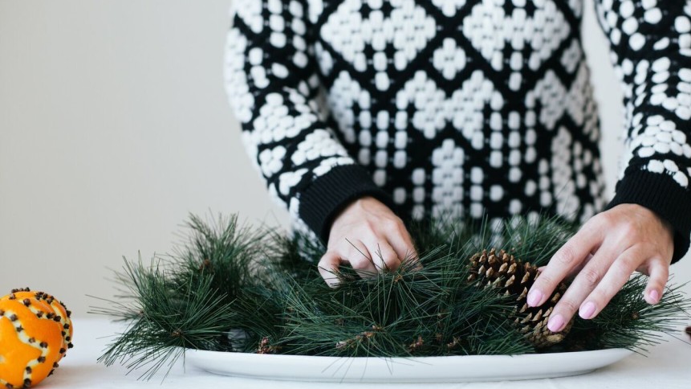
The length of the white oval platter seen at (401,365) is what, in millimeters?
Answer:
404 mm
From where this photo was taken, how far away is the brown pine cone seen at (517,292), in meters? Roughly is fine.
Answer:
1.18 m
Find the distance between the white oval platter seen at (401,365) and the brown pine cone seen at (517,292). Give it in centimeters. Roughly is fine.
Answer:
14 cm
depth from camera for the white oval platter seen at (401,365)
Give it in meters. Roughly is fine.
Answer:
1.11 m
